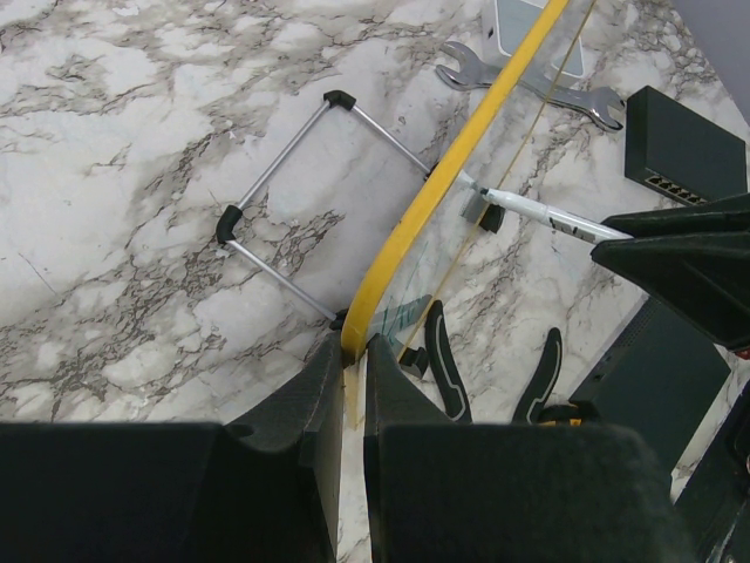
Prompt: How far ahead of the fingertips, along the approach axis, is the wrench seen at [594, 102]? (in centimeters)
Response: 36.3 centimeters more.

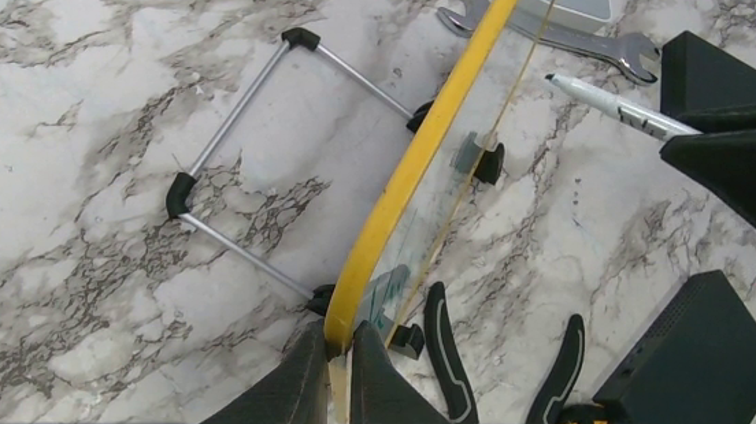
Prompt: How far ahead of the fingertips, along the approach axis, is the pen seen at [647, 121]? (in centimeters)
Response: 12.2 centimeters more.

